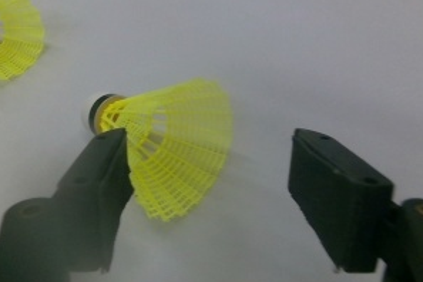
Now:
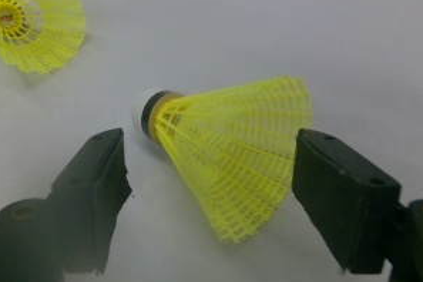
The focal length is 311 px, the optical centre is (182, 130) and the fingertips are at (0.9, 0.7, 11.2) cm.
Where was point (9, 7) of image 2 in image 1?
out of view
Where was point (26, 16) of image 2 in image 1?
out of view
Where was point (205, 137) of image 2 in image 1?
[141, 132]
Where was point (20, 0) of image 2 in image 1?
out of view
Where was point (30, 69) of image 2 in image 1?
out of view
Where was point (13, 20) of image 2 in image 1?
out of view
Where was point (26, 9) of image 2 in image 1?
out of view
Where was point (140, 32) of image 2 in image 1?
[94, 42]
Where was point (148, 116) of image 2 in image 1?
[94, 115]
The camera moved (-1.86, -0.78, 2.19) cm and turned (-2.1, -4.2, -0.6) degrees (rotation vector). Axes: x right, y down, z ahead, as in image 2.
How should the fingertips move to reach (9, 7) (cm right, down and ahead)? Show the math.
In image 1: out of view, so can't triangulate
Estimated depth: about 21.6 cm
Right of the camera = (x - centre x) * depth / focal length = (9 - 182) * 21.6 / 311 = -12.0 cm
Down from the camera = (y - centre y) * depth / focal length = (7 - 130) * 21.6 / 311 = -8.5 cm
Offset = (right, down, depth) - fingertips = (-12.0, -8.5, 21.6) - (0.9, 0.7, 11.2) = (-12.9, -9.2, 10.4) cm
Would the fingertips close on that exact spot? no
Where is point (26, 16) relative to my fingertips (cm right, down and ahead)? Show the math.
In image 1: out of view, so can't triangulate
Estimated depth: about 22.4 cm
Right of the camera = (x - centre x) * depth / focal length = (26 - 182) * 22.4 / 311 = -11.2 cm
Down from the camera = (y - centre y) * depth / focal length = (16 - 130) * 22.4 / 311 = -8.2 cm
Offset = (right, down, depth) - fingertips = (-11.2, -8.2, 22.4) - (0.9, 0.7, 11.2) = (-12.1, -8.9, 11.2) cm
Would the fingertips close on that exact spot? no
